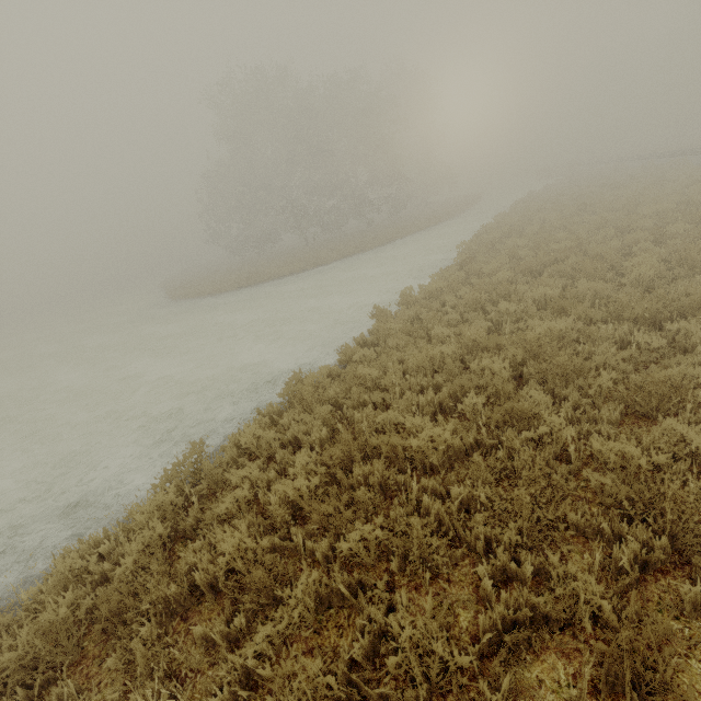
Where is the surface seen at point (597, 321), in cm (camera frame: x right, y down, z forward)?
(490, -58, 695)

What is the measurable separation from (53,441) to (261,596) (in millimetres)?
9321

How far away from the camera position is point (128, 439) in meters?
8.38

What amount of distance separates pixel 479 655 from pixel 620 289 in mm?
7954

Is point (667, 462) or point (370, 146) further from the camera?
point (370, 146)

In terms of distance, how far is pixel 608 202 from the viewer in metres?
17.2

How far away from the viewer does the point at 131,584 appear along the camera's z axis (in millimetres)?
3668

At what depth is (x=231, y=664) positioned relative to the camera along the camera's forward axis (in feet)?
9.25

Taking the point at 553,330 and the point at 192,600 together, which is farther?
the point at 553,330

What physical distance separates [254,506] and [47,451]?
786cm

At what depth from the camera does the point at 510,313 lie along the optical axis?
7.75 m

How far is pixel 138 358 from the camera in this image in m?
15.2

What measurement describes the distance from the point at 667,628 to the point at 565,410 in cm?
275

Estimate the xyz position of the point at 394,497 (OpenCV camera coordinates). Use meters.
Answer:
(0.56, 1.85, 4.41)

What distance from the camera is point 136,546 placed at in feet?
12.6

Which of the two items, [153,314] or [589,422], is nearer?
[589,422]

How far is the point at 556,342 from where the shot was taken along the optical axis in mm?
6242

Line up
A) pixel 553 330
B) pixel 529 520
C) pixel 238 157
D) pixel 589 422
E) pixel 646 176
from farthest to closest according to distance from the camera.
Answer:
pixel 238 157, pixel 646 176, pixel 553 330, pixel 589 422, pixel 529 520

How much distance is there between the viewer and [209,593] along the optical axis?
12.2ft

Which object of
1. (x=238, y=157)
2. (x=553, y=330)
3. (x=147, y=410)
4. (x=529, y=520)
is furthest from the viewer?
(x=238, y=157)
